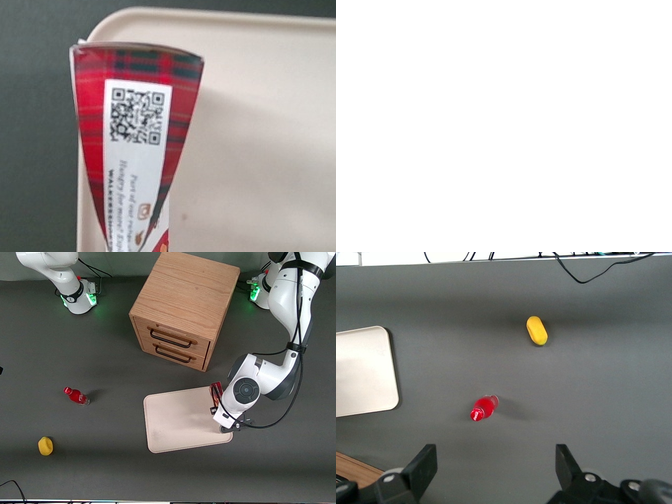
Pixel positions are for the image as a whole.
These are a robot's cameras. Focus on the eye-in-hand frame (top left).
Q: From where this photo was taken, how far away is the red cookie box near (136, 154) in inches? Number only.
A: 4
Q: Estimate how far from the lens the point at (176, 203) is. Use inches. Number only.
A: 10
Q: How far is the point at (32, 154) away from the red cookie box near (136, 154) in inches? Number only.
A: 6
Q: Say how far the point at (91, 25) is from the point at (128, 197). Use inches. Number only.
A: 6
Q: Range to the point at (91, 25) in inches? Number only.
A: 9
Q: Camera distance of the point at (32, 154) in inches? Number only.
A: 10
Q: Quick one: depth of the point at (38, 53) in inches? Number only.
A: 9
